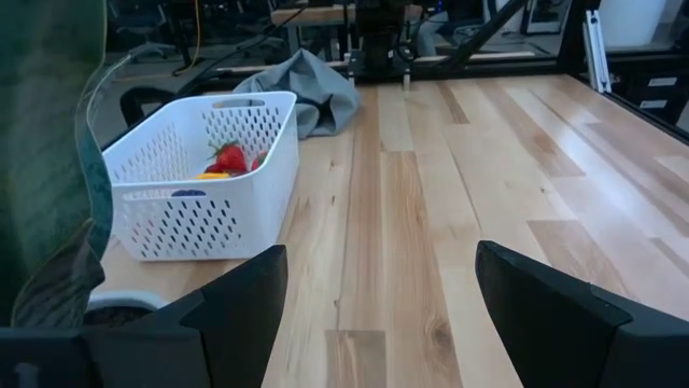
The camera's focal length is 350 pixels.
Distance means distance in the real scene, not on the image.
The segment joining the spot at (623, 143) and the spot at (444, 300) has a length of 13.9 inches.
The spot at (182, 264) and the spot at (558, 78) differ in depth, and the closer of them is the spot at (182, 264).
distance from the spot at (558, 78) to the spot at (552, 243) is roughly 19.6 inches
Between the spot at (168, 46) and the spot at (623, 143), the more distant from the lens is the spot at (168, 46).
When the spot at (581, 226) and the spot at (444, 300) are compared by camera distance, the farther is the spot at (581, 226).
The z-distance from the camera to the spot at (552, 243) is 11.4 inches.
